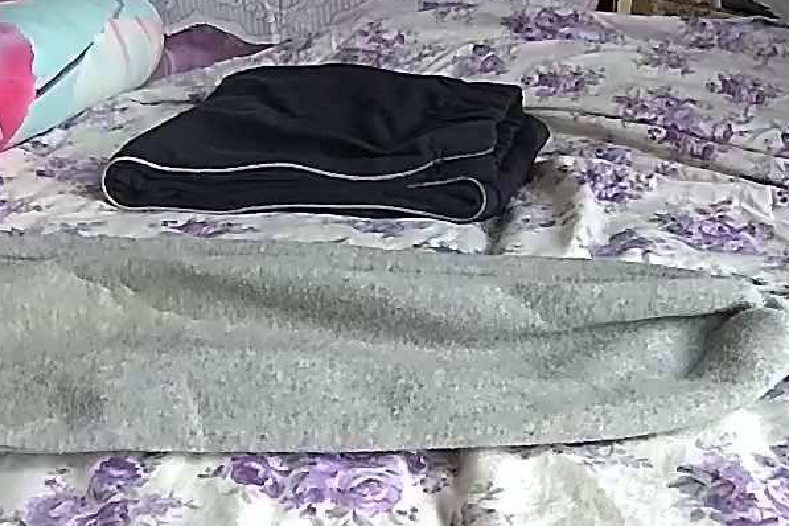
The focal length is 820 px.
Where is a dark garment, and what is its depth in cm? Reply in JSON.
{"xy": [328, 139], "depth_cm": 54.5}
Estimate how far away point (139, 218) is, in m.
0.498
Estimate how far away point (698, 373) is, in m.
0.299
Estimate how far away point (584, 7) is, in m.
0.723
